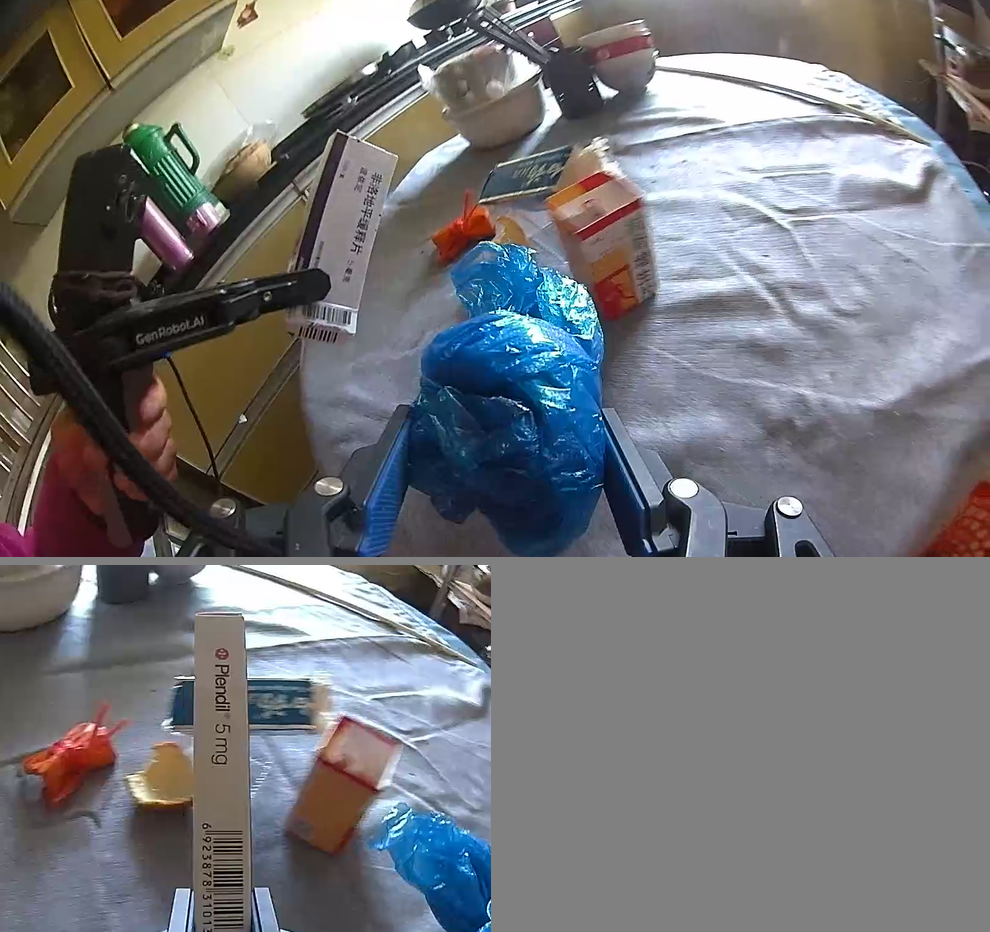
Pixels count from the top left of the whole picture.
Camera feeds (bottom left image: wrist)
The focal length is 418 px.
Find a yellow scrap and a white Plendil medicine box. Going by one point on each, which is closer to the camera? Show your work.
Yellow scrap: at (167, 780), depth ~ 29.8 cm
White Plendil medicine box: at (223, 763), depth ~ 11.1 cm
Depths: 11.1 < 29.8
Closer: white Plendil medicine box
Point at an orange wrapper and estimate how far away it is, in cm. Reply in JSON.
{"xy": [71, 759], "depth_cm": 29.0}
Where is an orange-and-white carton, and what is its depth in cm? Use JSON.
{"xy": [344, 783], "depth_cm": 24.1}
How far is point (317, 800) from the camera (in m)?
0.263
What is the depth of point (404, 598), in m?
1.455
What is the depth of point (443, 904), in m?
0.163
